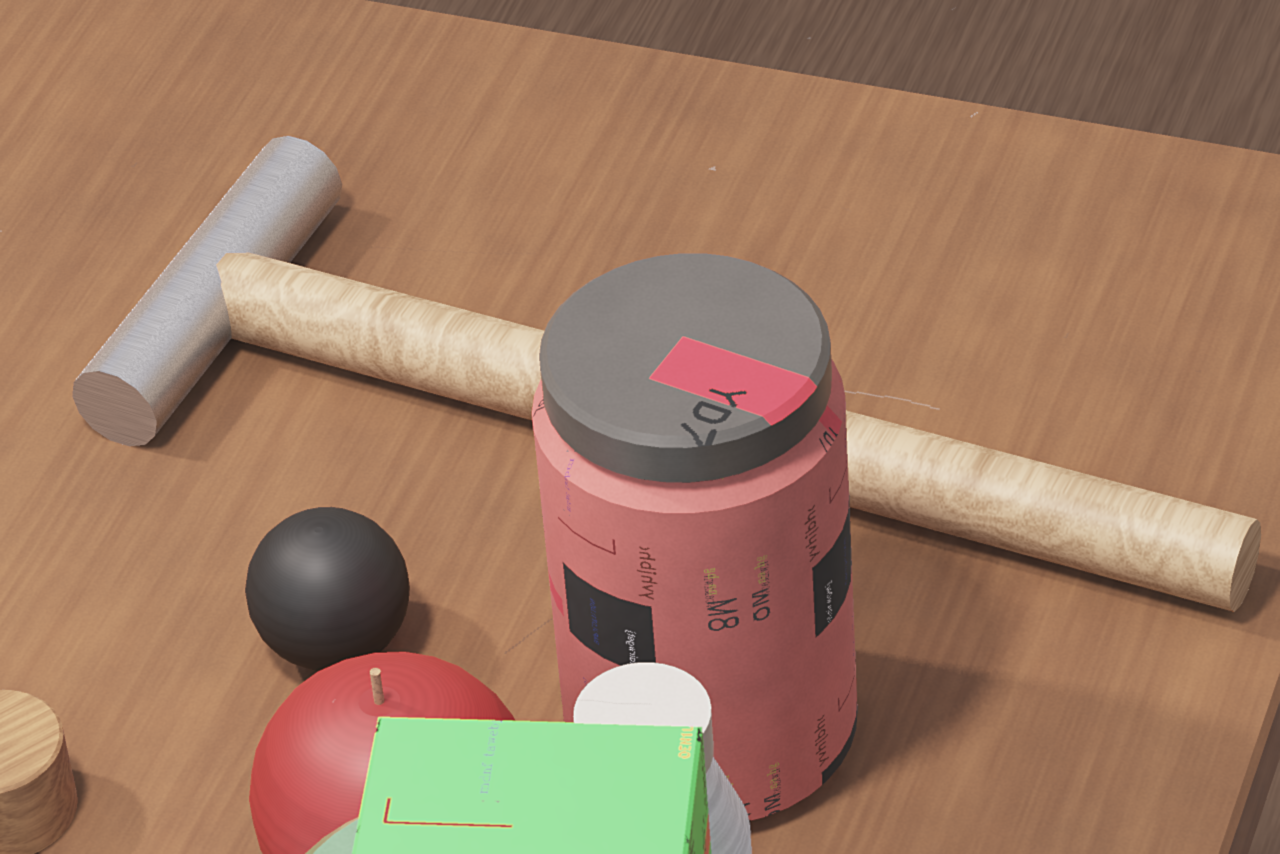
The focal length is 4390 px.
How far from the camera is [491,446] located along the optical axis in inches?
47.81

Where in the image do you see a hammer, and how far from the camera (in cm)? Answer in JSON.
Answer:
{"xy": [503, 375], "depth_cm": 120.6}

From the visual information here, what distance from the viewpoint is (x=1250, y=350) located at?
1225 mm

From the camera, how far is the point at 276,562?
1.130m

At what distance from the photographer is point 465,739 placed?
82.1 centimetres

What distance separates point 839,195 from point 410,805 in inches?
19.90

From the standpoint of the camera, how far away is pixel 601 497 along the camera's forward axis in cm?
103.0

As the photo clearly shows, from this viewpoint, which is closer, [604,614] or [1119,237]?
[604,614]

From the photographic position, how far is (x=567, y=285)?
49.72 inches

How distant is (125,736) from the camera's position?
1.141 m

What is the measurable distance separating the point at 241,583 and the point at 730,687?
0.573 feet

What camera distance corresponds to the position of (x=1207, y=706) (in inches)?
44.31

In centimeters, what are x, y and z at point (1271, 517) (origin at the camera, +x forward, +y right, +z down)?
(117.5, 16.9, 2.4)

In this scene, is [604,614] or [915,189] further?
[915,189]

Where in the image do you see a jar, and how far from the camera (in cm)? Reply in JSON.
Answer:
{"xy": [704, 507], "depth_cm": 102.4}

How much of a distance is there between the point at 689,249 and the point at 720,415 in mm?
257

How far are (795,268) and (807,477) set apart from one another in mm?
236

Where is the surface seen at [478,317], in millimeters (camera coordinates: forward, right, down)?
(1217, -45, -30)
